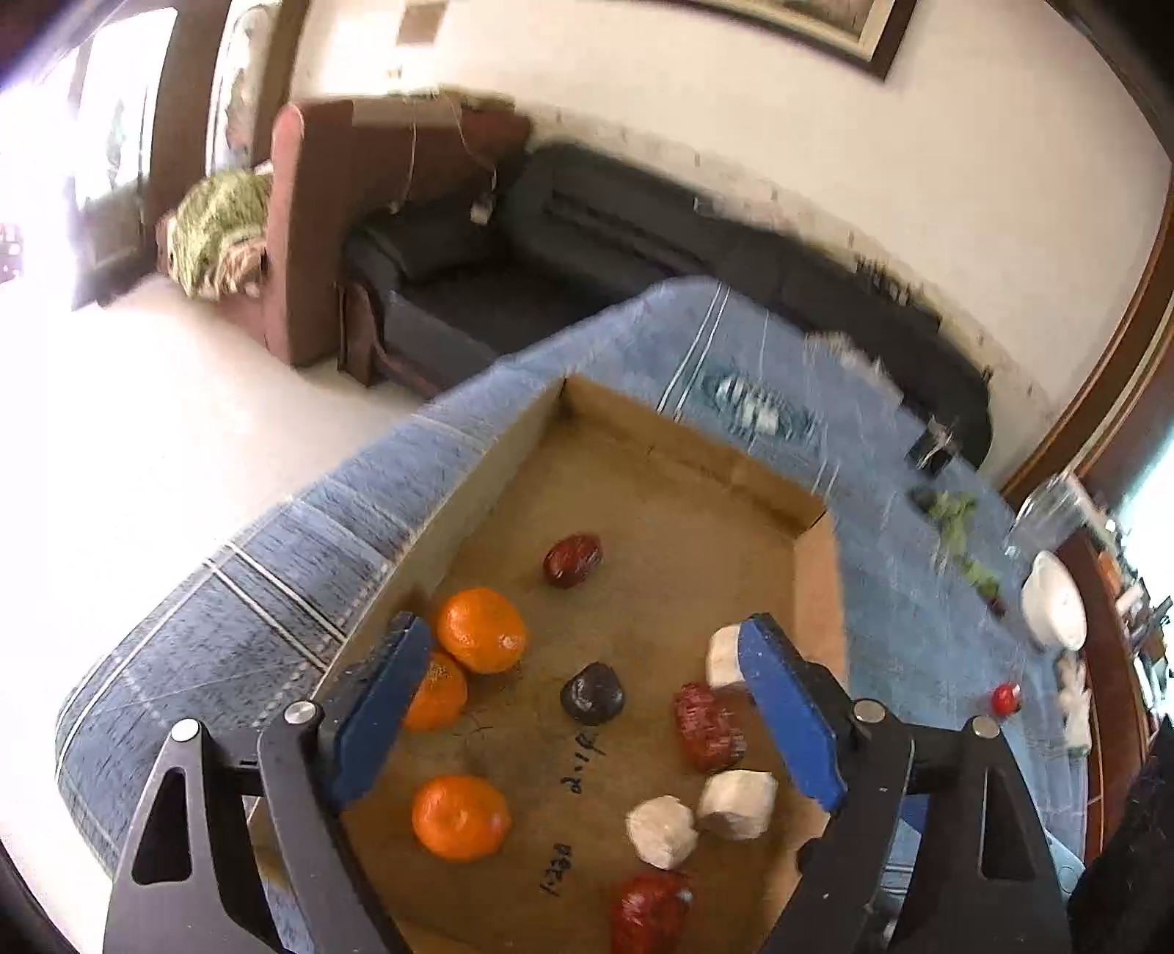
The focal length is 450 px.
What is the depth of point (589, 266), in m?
1.28
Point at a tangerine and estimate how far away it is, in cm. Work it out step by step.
Pixel: (481, 641)
Edges: (460, 591), (501, 674)
Span in the image = √((501 − 460)² + (674 − 591)²) = 93 px
True span ≈ 3.6 cm
Distance from the camera = focal length × true span / span in the image = 450 × 3.6 / 93 = 17.4 cm
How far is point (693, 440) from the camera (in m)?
0.29
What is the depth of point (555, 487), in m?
0.26
